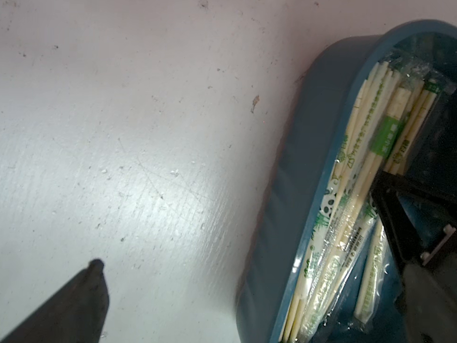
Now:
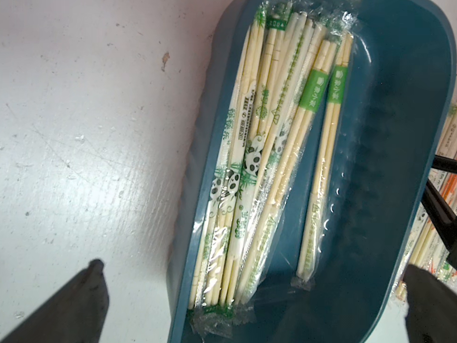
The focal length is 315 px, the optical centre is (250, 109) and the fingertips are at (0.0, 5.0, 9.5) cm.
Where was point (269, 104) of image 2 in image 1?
[346, 149]
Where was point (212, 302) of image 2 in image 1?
[279, 340]
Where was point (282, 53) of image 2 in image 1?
[362, 100]
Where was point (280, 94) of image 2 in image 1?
[356, 139]
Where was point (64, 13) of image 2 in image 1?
[176, 59]
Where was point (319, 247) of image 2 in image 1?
[378, 291]
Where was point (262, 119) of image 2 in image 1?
[340, 163]
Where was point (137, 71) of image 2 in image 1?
[230, 112]
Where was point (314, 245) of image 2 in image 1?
[374, 287]
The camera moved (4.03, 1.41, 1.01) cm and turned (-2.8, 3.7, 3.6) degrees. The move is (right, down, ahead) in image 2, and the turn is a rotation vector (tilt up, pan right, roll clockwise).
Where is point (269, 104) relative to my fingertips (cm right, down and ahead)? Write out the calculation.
Match in image 1: (346, 149)
Lens distortion: small
Corrected for the turn = (346, 149) rotated by (2.8, -3.7, -3.6) degrees = (326, 128)
Parallax in x = 326 − 269 = 57 px
Pixels from centre = 326 − 250 = 76 px
Depth = (focal length × move right − pixels from centre × move ahead) / parallax = (315 × 4.03 − 76 × 1.01) / 57 = (1269.45 − 76.76) / 57 = 1192.69 / 57 = 20.9 cm
Right of the camera = (x − centre x) × depth / focal length = (269 − 250) × 20.9 / 315 = 1.3 cm
Down from the camera = (y − centre y) × depth / focal length = (104 − 109) × 20.9 / 315 = -0.3 cm
Offset = (right, down, depth) − fingertips = (1.3, -0.3, 20.9) − (0.0, 5.0, 9.5) = (1.3, -5.3, 11.4) cm
Is that point where the fingertips would close? no
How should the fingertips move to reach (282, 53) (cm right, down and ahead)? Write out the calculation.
Match in image 1: (362, 100)
Lens distortion: small
Corrected for the turn = (362, 100) rotated by (2.8, -3.7, -3.6) degrees = (339, 79)
Parallax in x = 339 − 282 = 57 px
Pixels from centre = 339 − 250 = 89 px
Depth = (focal length × move right − pixels from centre × move ahead) / parallax = (315 × 4.03 − 89 × 1.01) / 57 = (1269.45 − 89.89) / 57 = 1179.56 / 57 = 20.7 cm
Right of the camera ≈ 2.1 cm
Down from the camera ≈ -3.5 cm
Offset = (right, down, depth) − fingertips = (2.1, -3.5, 20.7) − (0.0, 5.0, 9.5) = (2.1, -8.5, 11.2) cm
Is that point where the fingertips would close? no
